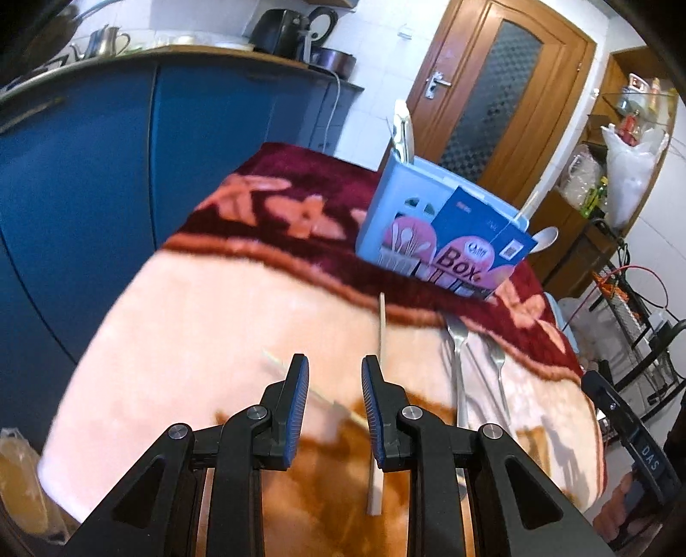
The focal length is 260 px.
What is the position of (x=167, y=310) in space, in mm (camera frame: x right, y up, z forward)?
(-121, -12, 162)

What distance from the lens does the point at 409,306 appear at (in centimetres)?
23.9

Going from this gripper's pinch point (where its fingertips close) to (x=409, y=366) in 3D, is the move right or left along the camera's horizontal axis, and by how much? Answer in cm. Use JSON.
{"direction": "right", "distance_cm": 5.5}

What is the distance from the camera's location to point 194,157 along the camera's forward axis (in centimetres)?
55.3

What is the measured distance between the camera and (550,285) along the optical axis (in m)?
0.57

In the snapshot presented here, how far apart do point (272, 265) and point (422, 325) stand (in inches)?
5.60

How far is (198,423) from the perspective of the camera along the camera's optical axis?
12.1 centimetres

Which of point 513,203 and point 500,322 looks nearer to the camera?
point 500,322

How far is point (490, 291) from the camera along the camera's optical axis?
28.8cm

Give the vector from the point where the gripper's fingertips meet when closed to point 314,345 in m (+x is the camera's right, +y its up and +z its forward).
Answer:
(-0.016, -0.002, 0.051)

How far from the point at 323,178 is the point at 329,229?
13.5 centimetres

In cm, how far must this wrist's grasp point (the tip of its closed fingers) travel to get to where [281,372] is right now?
4.9

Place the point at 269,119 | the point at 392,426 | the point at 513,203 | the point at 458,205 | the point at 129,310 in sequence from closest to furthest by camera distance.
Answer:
the point at 392,426
the point at 129,310
the point at 458,205
the point at 269,119
the point at 513,203

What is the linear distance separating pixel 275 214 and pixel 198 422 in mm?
240

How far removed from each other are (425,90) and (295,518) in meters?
1.60

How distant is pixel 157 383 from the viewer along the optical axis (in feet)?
0.41

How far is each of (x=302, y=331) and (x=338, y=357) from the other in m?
0.03

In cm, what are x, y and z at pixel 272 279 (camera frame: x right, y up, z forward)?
(-5.3, 1.1, 21.2)

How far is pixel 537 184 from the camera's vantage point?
108.8 centimetres

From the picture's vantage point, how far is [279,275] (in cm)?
21.8

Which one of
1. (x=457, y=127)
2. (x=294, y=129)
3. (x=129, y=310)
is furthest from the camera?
(x=457, y=127)

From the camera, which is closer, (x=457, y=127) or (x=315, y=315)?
(x=315, y=315)

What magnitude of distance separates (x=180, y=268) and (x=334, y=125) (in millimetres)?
1372

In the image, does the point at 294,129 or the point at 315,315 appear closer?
the point at 315,315

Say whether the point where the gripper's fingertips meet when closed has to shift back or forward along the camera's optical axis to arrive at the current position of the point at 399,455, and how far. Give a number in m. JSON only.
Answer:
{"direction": "back", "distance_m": 0.067}

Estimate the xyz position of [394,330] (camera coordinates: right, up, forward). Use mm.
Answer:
(47, -30, 213)

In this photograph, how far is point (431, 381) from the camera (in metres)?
0.19
